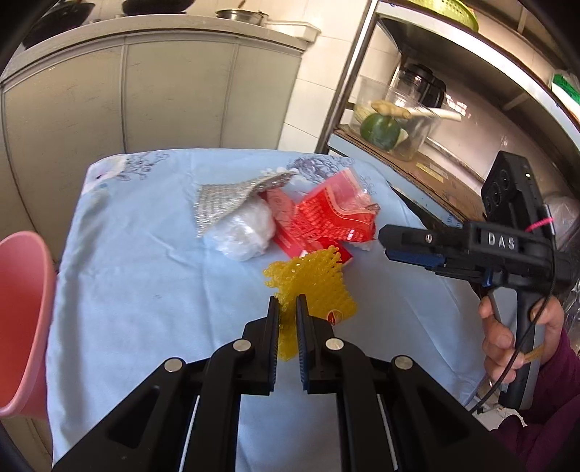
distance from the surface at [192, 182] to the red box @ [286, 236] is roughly 6.1 inches
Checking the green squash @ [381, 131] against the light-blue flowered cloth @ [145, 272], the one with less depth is the light-blue flowered cloth.
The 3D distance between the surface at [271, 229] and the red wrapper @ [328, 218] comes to 2.7 inches.
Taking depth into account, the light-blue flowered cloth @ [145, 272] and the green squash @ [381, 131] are 20.0 inches apart.
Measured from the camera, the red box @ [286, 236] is 8.5 inches away.
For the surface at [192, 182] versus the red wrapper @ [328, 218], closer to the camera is the red wrapper @ [328, 218].
